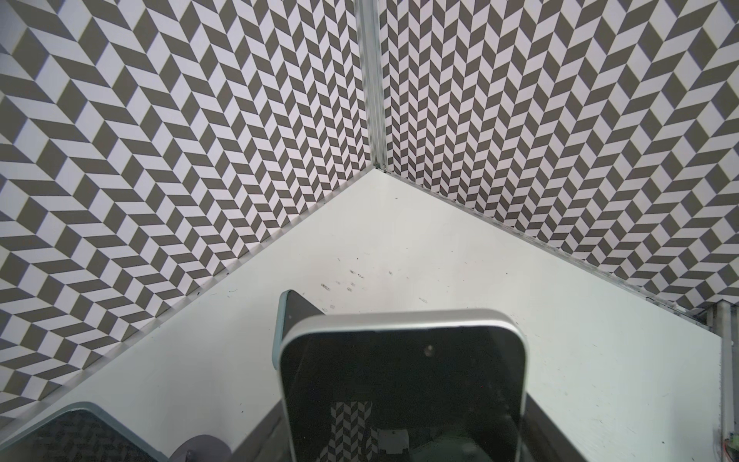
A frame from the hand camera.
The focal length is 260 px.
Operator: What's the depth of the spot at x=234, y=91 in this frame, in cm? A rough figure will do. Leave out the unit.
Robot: 38
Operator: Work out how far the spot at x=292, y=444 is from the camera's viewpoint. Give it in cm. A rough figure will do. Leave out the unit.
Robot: 7
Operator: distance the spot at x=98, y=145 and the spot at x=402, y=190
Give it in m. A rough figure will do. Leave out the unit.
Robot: 0.47
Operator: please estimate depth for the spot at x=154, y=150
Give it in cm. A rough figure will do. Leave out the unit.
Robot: 34
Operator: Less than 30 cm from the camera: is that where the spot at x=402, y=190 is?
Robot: no
